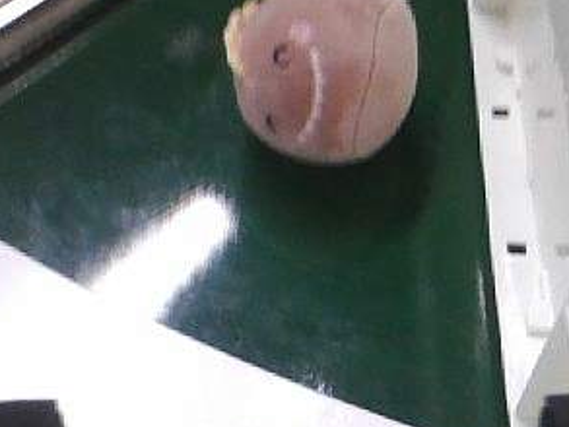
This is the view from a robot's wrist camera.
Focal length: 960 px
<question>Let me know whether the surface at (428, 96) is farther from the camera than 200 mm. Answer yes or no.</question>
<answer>yes</answer>
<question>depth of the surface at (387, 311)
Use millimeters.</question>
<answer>Around 385 mm.</answer>
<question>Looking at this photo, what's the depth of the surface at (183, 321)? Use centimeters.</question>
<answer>The depth is 38.4 cm.</answer>
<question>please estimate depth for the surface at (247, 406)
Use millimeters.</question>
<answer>It's 318 mm away.</answer>
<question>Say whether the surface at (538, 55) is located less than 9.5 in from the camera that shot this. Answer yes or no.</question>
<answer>no</answer>
